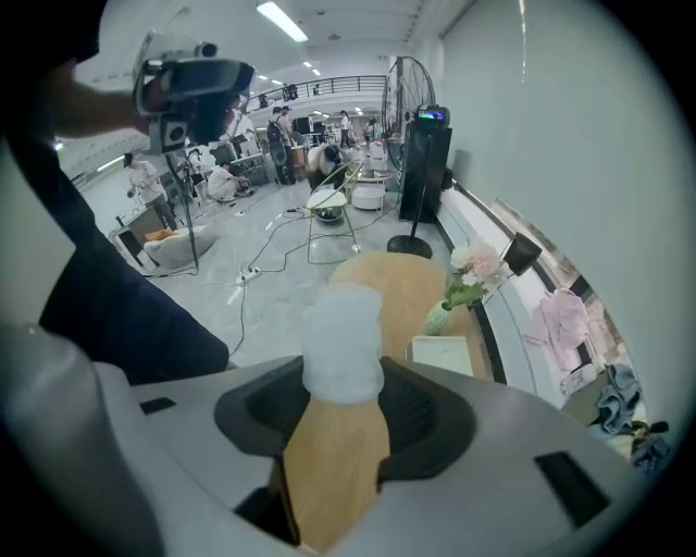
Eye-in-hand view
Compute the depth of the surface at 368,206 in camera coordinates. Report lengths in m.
2.07
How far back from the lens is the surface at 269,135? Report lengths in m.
2.52
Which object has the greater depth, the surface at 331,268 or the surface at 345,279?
surface at 331,268
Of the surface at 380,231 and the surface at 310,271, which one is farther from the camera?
surface at 380,231
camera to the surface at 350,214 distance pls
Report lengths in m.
2.07
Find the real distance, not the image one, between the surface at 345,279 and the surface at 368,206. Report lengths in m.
1.74
